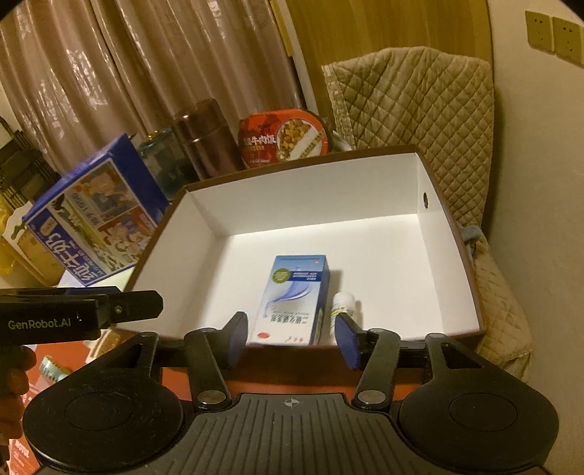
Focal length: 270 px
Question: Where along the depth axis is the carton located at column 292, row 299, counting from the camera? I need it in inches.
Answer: 11.6 in

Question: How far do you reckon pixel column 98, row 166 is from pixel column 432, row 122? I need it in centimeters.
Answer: 66.8 cm

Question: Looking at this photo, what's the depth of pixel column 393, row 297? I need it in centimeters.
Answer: 30.5 cm

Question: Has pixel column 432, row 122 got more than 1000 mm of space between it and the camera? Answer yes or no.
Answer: no

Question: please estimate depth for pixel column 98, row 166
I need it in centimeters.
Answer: 33.8 cm

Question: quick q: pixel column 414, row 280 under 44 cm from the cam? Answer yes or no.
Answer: yes

